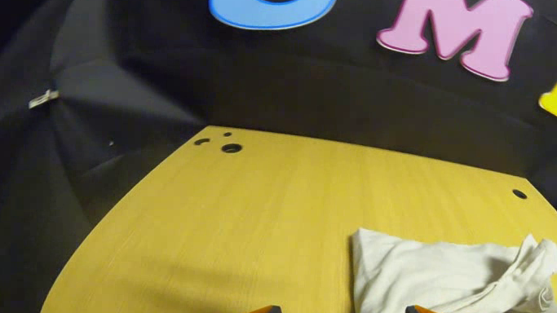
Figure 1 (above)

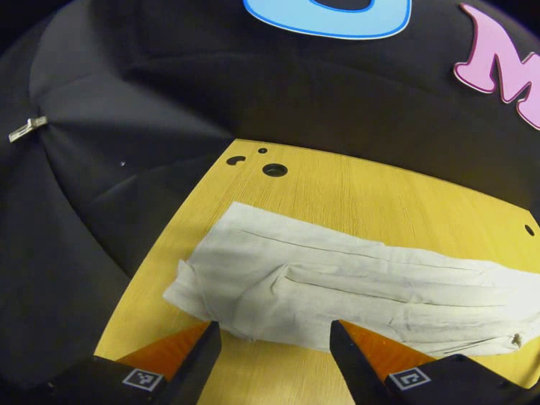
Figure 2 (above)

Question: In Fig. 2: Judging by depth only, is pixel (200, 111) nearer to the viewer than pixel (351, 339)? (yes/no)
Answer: No

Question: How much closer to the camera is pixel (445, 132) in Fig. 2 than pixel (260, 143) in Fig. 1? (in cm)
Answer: 31.0

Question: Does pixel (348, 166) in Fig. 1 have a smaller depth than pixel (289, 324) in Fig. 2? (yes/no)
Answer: No

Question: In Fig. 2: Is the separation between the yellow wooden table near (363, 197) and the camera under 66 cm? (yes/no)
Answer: Yes

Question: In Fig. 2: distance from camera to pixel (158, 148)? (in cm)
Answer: 51.9

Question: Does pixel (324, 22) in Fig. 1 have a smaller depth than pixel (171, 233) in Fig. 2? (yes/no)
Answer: No

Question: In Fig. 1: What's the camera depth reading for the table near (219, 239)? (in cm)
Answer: 38.0

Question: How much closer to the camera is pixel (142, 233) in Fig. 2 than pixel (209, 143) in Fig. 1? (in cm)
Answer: 14.8

